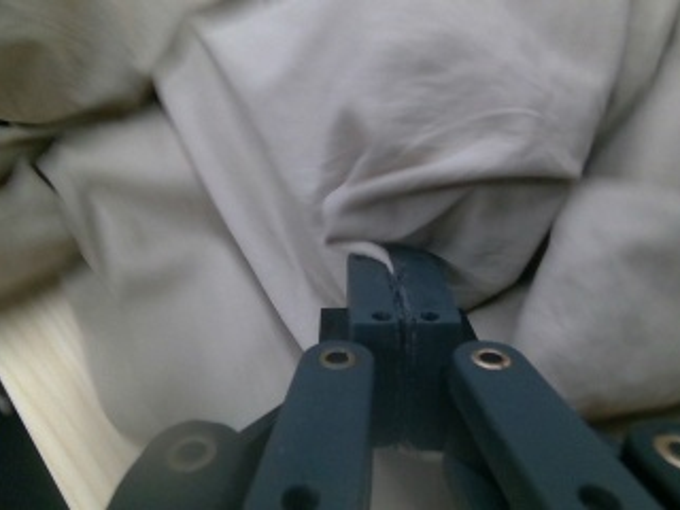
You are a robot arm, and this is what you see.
Distance of point (557, 185) from the lens?
Answer:
~3.9 inches
What's the depth to point (562, 445)?
Answer:
~2.1 inches
Report the depth value at point (381, 283).
Answer:
~3.6 inches
Using depth, how far is point (381, 283) from point (562, 445)?
Answer:
~1.8 inches
Under 3 inches from the camera, point (122, 451)? (yes/no)
Answer:
No
How far apart are point (557, 185) and point (241, 300) in real space, point to point?
Answer:
~4.4 inches
between point (7, 268) and point (241, 300) which is further from camera
Answer:
Point (7, 268)
